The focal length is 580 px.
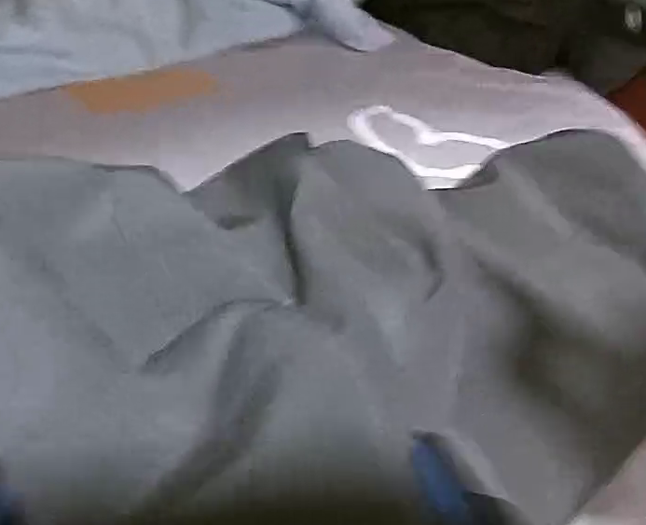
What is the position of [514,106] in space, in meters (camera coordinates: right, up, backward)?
(0.193, 0.152, -0.533)

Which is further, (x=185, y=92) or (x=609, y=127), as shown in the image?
(x=609, y=127)

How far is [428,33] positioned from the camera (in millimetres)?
641

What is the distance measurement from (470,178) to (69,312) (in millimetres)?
238

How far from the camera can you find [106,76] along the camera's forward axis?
0.438 metres

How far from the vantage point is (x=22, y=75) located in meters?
0.397

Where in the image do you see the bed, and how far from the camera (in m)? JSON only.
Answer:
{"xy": [126, 130], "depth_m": 0.378}

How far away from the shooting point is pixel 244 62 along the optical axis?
1.676 ft

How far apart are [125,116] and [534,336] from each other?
0.321 m

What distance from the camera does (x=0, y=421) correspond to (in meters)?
0.110

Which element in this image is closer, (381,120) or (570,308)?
(570,308)

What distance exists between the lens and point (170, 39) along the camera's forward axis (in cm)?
47.7

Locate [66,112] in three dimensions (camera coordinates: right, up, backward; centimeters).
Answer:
(-18.9, 11.6, -39.0)

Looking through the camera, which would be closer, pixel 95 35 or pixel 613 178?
pixel 613 178

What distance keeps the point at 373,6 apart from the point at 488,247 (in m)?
0.522

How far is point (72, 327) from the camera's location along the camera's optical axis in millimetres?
125

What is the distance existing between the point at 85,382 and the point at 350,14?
1.791 ft

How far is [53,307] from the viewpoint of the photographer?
12.5cm

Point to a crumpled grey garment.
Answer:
(219, 316)
